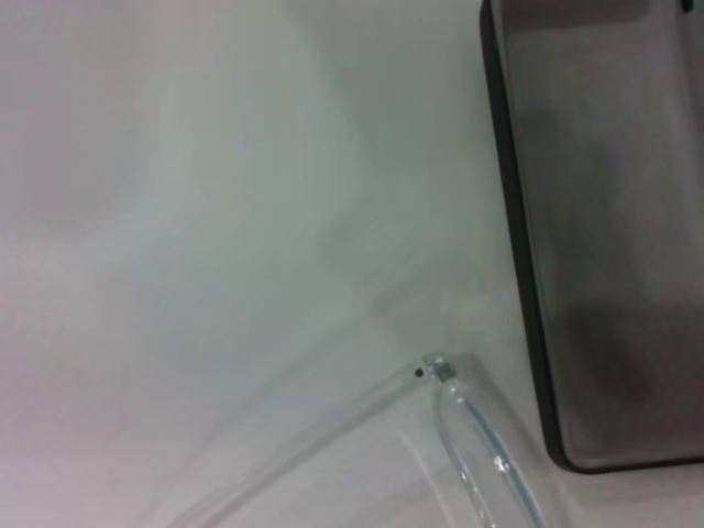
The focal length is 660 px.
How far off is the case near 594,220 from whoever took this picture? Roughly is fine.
0.22 m or so.

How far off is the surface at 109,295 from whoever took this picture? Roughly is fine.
0.22 m or so.

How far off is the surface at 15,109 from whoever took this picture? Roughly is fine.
0.23 m or so.

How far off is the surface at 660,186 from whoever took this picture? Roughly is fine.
0.22 m or so.

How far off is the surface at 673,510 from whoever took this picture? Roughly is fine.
0.21 m or so.

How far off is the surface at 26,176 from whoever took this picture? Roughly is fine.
0.23 m or so.

